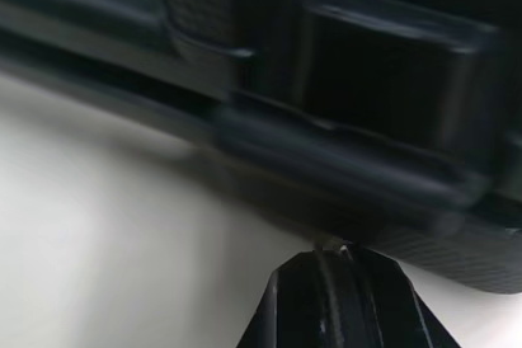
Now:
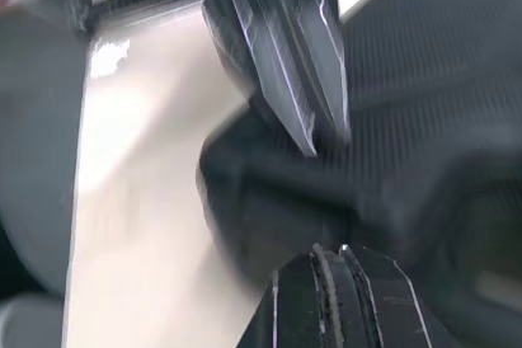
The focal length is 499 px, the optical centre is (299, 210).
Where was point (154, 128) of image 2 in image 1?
out of view
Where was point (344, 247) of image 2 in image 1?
on the gripper
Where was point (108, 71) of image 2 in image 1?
out of view
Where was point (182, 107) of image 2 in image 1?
out of view
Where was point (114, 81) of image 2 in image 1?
out of view
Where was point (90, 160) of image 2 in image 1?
out of view
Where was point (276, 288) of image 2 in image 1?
on the gripper
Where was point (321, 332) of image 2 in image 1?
on the gripper
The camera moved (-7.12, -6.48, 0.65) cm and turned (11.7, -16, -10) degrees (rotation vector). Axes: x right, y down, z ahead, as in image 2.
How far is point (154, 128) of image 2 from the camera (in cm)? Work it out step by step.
Match in image 1: out of view, so can't triangulate
Depth ≈ 25.2 cm
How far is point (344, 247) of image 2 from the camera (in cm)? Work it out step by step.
Match in image 1: it moves with the camera, so can't triangulate
Depth ≈ 8.3 cm
